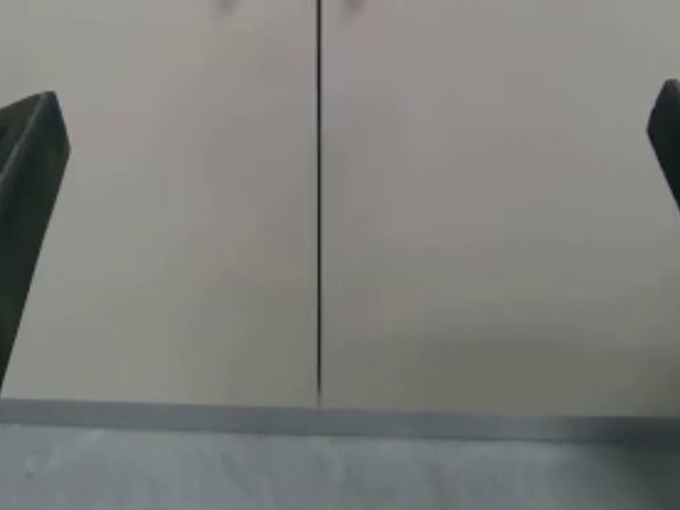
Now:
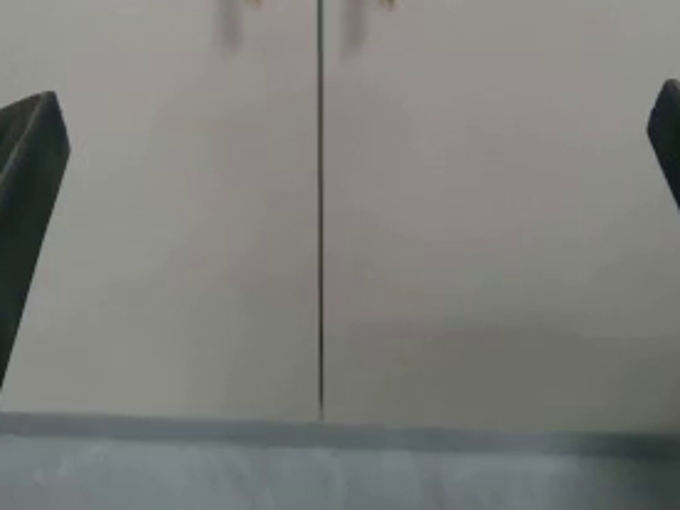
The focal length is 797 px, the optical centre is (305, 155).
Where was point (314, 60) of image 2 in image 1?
[312, 29]
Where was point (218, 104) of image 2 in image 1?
[213, 75]
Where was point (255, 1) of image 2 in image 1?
out of view
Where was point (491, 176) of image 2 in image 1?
[492, 150]
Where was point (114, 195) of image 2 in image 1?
[107, 171]
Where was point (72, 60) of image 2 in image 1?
[65, 29]
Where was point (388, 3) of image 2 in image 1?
out of view
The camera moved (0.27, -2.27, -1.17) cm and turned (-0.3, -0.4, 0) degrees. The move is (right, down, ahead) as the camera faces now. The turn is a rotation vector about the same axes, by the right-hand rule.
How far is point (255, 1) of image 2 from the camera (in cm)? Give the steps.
Match in image 1: out of view, so can't triangulate
Estimated depth ≈ 51.2 cm
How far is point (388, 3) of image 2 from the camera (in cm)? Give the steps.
Match in image 1: out of view, so can't triangulate
Estimated depth ≈ 50.6 cm
